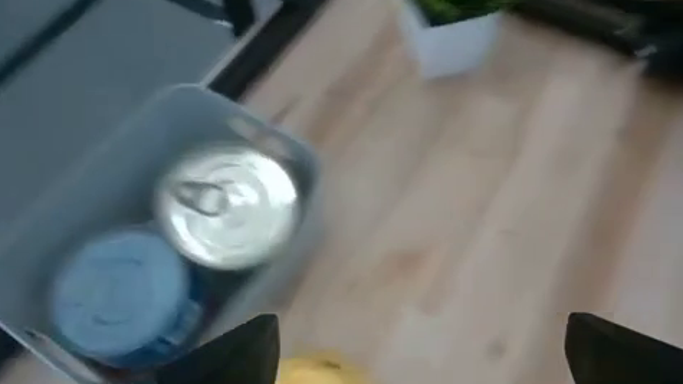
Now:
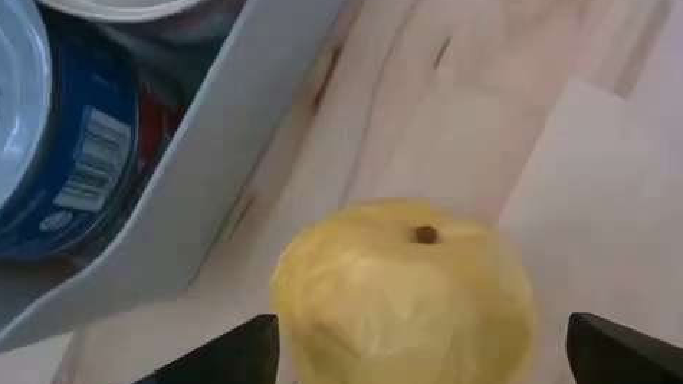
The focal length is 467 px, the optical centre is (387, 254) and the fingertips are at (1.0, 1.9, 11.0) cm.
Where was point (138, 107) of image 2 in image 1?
[206, 300]
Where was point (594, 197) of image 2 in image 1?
[415, 357]
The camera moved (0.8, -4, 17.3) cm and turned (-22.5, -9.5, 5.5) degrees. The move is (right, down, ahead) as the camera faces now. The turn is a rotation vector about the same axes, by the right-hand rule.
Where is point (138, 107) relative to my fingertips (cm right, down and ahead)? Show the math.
Match in image 1: (206, 300)
Lens distortion: small
Corrected for the turn = (206, 300) rotated by (22.5, 9.5, -5.5) degrees = (283, 128)
Parallax in x = 283 - 138 = 145 px
Pixels from centre = 283 - 387 = -104 px
Depth = (focal length · move right - pixels from centre · move ahead) / parallax = (467 · 0.8 - (-104) · 17.3) / 145 = (373.6 - (-1799.2)) / 145 = 2172.8 / 145 = 15.0 cm
Right of the camera = (x - centre x) · depth / focal length = (138 - 387) · 15.0 / 467 = -8.0 cm
Down from the camera = (y - centre y) · depth / focal length = (107 - 254) · 15.0 / 467 = -4.7 cm
From the fingertips = (right, down, depth) - fingertips = (-8.0, -4.7, 15.0) - (1.0, 1.9, 11.0) = (-9.0, -6.6, 4.0) cm
Between the fingers? no
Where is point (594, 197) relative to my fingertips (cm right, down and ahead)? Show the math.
Match in image 1: (415, 357)
Lens distortion: small
Corrected for the turn = (415, 357) rotated by (22.5, 9.5, -5.5) degrees = (496, 164)
Parallax in x = 496 - 594 = -98 px
Pixels from centre = 496 - 387 = 109 px
Depth = (focal length · move right - pixels from centre · move ahead) / parallax = (467 · 0.8 - 109 · 17.3) / (-98) = (373.6 - 1885.7) / (-98) = -1512.1 / (-98) = 15.4 cm
Right of the camera = (x - centre x) · depth / focal length = (594 - 387) · 15.4 / 467 = 6.8 cm
Down from the camera = (y - centre y) · depth / focal length = (197 - 254) · 15.4 / 467 = -1.9 cm
From the fingertips = (right, down, depth) - fingertips = (6.8, -1.9, 15.4) - (1.0, 1.9, 11.0) = (5.8, -3.8, 4.4) cm
Between the fingers? no
